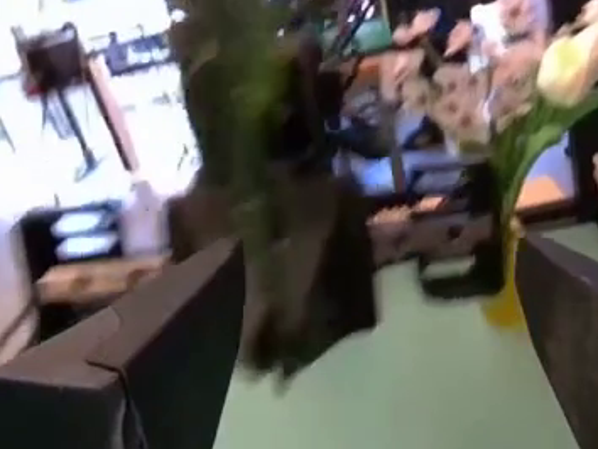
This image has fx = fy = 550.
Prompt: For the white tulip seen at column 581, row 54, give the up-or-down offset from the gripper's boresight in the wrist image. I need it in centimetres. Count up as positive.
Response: +0.7

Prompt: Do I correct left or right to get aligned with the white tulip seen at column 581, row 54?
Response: right

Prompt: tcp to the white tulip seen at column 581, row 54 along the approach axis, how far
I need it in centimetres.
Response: 24.3

